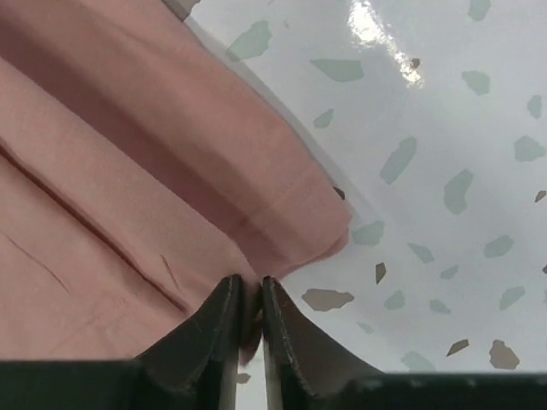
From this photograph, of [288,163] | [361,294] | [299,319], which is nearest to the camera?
[299,319]

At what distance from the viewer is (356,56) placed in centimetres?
16.0

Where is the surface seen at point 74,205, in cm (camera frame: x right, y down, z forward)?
(-8.3, 0.0, 18.4)

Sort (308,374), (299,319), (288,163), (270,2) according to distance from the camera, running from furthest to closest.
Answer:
(288,163) > (270,2) > (299,319) > (308,374)

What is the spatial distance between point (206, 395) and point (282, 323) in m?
0.04

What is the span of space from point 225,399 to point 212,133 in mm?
103

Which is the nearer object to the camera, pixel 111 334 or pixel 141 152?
pixel 141 152

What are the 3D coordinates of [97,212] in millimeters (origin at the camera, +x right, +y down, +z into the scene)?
(-72, 3, 180)

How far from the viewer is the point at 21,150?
173mm

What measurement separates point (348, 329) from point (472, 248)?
66 millimetres

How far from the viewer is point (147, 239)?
0.18 meters

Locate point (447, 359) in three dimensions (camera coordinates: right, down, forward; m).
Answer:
(0.083, 0.074, 0.214)

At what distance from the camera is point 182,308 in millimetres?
199

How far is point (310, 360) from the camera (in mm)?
80

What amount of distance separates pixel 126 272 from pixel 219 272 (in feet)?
0.17

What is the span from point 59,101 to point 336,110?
0.10 meters

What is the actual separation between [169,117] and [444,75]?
0.10 m

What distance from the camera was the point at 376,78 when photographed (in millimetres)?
162

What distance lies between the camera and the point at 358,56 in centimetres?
16.0

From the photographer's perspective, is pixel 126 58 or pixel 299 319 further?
pixel 126 58

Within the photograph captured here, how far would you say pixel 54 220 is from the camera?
0.612 feet

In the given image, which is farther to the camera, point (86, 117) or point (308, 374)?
point (86, 117)

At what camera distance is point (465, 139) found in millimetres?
170
